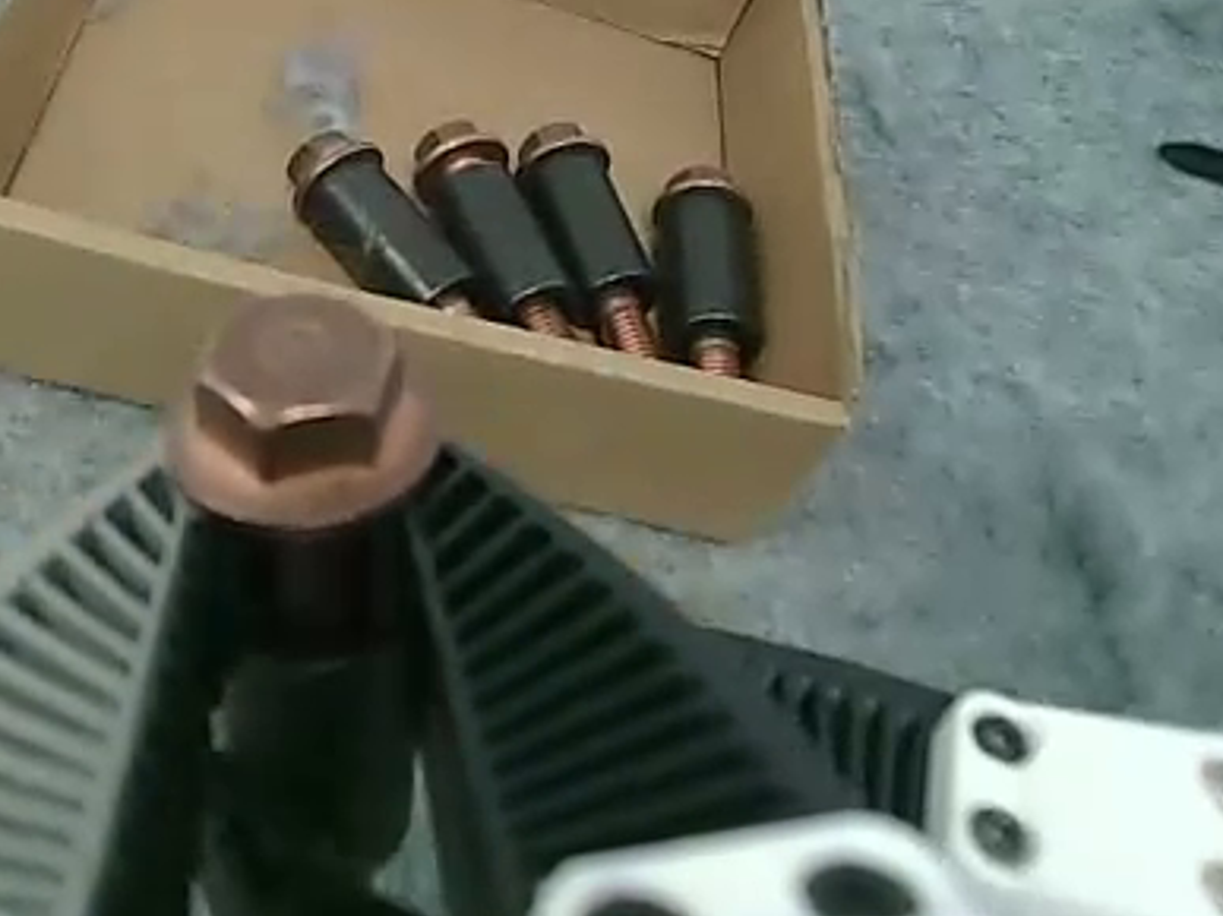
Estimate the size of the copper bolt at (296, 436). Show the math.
True size ≈ 1.9 cm
Endpoints: (235, 519), (379, 327)
Apparent size = √((379 − 235)² + (519 − 327)²) = 240 px
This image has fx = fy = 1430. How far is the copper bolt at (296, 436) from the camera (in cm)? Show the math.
Depth = focal length × true size / apparent size = 1430 × 1.9 / 240 = 11.3 cm
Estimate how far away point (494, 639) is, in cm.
9.6
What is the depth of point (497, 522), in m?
0.110
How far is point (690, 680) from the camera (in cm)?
9.1
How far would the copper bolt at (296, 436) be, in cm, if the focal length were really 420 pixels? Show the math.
Depth = focal length × true size / apparent size = 420 × 1.9 / 240 = 3.3 cm
